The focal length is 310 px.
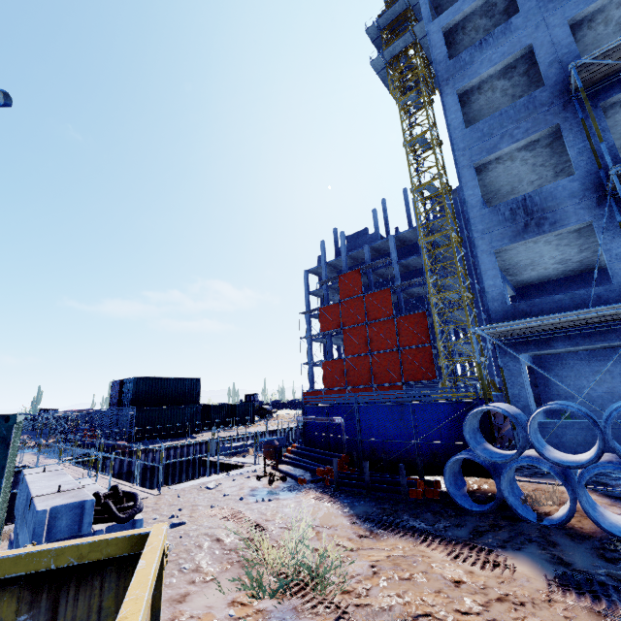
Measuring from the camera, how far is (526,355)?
1553 centimetres

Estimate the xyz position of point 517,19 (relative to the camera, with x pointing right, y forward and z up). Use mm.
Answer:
(8580, 12859, 12036)

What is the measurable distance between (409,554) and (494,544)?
165 cm

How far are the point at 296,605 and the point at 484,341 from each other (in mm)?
38380

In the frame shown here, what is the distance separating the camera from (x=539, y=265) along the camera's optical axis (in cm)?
1496

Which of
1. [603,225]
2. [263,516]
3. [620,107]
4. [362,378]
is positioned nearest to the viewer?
[263,516]

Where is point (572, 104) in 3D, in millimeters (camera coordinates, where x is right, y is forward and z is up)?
(9351, 11062, 7346)

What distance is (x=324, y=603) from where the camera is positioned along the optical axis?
14.1ft

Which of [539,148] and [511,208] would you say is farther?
[539,148]

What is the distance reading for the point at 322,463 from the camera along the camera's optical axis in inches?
448

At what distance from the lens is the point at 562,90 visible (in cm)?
1136

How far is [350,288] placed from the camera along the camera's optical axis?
43.4 metres

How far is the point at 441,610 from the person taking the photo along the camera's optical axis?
395 cm

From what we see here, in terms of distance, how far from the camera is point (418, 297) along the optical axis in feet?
141

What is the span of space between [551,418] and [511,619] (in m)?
16.0

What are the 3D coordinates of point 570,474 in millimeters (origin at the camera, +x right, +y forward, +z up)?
(5345, 6395, -3387)

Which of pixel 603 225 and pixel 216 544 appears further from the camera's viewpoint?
pixel 603 225

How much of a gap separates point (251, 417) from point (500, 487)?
30.8 m

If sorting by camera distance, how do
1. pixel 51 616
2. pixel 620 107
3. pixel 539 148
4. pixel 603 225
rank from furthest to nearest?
pixel 539 148
pixel 620 107
pixel 603 225
pixel 51 616

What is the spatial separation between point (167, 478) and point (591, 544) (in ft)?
77.0

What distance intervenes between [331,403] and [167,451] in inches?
637

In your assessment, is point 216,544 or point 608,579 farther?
point 216,544

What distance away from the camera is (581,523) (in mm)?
5977
